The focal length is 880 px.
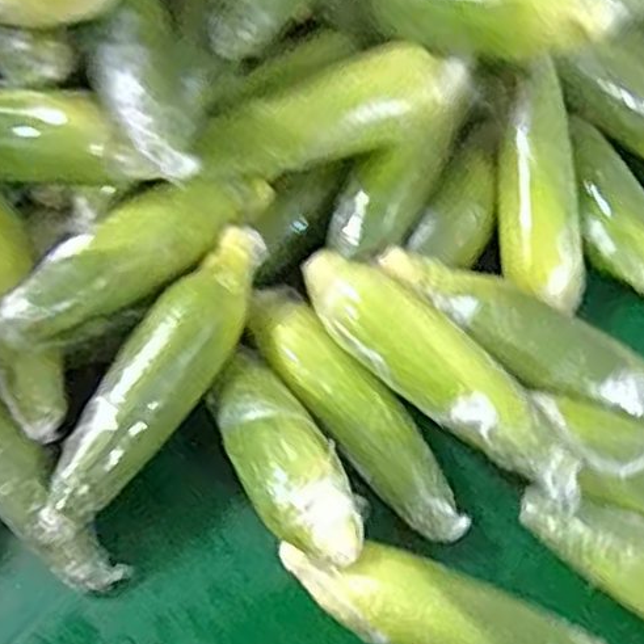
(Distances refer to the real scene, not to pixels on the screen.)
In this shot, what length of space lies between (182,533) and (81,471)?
0.099 m

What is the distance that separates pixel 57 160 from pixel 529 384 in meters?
0.380

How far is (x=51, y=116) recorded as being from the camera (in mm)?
631

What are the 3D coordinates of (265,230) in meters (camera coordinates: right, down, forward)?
(-0.046, -0.074, 0.735)

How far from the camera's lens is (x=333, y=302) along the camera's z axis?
2.079ft

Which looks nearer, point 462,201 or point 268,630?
point 268,630

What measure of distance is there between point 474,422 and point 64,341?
0.953ft

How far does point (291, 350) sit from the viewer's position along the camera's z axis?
26.06 inches

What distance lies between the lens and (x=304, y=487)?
56.8 centimetres

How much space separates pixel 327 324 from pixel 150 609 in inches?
9.68

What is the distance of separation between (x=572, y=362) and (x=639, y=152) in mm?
209

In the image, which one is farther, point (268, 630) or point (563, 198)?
point (563, 198)

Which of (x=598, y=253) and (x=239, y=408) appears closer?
(x=239, y=408)

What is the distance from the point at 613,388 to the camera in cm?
63.5

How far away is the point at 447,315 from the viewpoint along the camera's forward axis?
0.647 meters

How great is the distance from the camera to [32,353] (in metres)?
0.598

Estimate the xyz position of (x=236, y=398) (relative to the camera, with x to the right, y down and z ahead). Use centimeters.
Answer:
(-6.1, 5.5, 63.3)

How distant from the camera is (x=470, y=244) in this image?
2.352 ft

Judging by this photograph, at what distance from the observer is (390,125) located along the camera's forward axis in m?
0.665

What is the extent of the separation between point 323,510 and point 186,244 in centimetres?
22.2

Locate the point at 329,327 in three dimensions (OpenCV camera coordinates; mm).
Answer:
(6, 4, 635)
